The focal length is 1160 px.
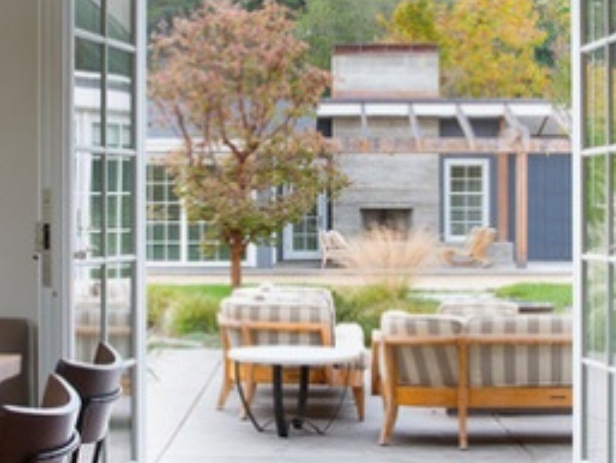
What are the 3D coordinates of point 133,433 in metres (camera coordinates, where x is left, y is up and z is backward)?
(0.62, -0.72, -4.15)

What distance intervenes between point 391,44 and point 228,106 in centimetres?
270

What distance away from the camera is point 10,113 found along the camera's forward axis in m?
3.84

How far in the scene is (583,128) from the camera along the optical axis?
4241 mm

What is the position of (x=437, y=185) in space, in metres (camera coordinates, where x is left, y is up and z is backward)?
(-1.78, 0.63, -15.85)

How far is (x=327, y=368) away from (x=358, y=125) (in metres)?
8.79

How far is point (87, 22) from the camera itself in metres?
3.88

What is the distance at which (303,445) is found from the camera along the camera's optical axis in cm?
635

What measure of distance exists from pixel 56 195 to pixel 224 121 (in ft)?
32.4

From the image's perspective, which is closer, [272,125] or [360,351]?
[360,351]

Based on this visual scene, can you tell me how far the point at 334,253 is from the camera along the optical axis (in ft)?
37.8

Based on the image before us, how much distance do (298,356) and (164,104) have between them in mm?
7412

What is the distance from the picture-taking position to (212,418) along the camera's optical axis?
285 inches

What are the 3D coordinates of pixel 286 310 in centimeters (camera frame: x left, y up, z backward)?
(13, -49, -714)

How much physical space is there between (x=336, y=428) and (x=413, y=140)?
9.01m

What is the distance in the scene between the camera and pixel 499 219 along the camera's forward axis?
15.6 m

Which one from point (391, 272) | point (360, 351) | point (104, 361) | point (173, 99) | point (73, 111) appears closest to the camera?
point (104, 361)

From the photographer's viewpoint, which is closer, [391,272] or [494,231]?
[391,272]

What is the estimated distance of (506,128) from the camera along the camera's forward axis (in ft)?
50.7

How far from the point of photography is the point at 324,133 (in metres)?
15.7

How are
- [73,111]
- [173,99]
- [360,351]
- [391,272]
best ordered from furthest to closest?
[173,99] > [391,272] > [360,351] > [73,111]

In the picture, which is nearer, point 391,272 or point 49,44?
point 49,44

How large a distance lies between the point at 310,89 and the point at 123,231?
9.97 meters
